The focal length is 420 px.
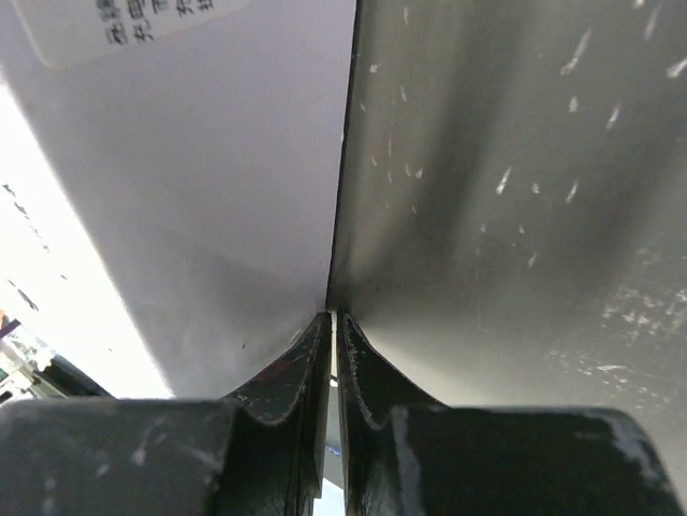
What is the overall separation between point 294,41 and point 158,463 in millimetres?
66

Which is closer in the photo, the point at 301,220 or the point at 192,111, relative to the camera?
the point at 192,111

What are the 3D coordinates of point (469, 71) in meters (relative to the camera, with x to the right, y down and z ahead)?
(0.023, -0.034, 0.076)

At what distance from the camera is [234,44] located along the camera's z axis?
0.061 metres

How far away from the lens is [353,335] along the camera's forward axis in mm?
116

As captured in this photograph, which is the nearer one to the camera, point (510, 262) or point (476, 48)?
point (476, 48)

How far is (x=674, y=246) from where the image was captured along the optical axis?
0.245 feet

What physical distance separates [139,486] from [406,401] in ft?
0.176

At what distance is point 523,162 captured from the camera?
0.081 meters

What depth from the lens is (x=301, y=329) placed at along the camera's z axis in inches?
5.56

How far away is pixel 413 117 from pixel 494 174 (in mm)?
20

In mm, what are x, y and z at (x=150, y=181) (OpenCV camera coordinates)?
(-28, -12, 62)

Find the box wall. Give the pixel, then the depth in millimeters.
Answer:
(214, 194), 74 millimeters

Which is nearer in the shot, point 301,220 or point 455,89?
point 455,89

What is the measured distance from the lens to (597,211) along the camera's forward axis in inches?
3.09

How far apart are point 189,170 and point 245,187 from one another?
15 millimetres

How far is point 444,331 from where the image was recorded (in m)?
0.125

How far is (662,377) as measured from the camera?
93mm
